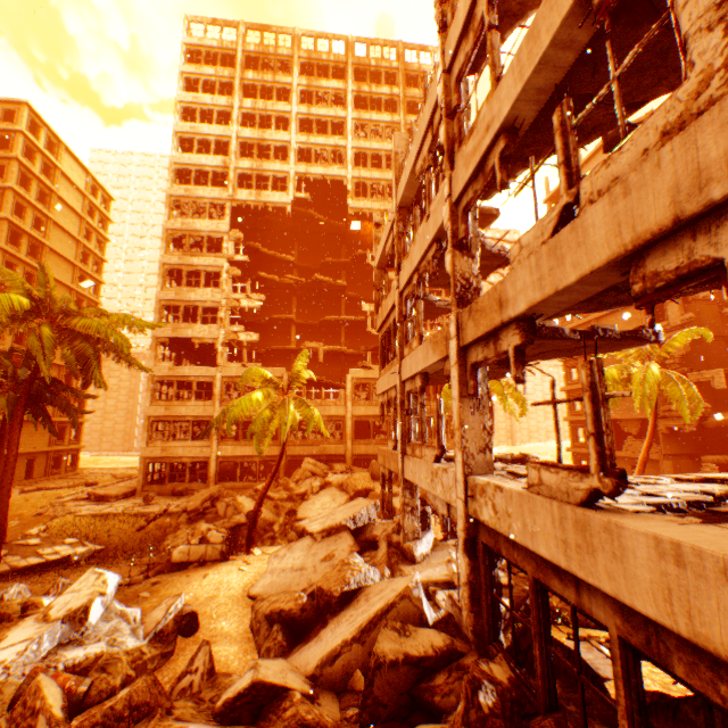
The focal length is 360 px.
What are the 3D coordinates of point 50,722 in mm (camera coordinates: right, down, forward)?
(-3787, 4337, 4398)

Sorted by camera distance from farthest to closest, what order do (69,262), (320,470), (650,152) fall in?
(69,262) → (320,470) → (650,152)

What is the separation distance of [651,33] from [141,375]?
80441mm

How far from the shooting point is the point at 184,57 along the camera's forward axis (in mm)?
32594

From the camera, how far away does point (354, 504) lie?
14430mm

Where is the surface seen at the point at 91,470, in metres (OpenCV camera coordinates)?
(-35.41, 13.82, 47.31)

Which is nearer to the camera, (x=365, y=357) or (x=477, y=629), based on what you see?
(x=477, y=629)

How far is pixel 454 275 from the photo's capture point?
7.18m

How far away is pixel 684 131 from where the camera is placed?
106 inches

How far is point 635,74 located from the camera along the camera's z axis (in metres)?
4.88

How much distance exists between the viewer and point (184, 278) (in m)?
29.2

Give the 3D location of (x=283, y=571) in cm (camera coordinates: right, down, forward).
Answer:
(-250, 647, 1134)

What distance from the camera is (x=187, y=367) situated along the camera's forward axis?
2788 centimetres

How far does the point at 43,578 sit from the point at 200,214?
1169 inches

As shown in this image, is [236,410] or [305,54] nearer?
[236,410]

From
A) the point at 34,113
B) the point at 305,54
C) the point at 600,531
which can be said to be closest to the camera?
the point at 600,531

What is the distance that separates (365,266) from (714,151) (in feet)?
118

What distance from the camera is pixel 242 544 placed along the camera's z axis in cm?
1681

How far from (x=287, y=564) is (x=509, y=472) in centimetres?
797

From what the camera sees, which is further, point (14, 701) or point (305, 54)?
point (305, 54)

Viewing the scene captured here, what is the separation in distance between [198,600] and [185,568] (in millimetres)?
2825

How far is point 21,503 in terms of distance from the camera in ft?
81.1

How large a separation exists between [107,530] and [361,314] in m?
31.4
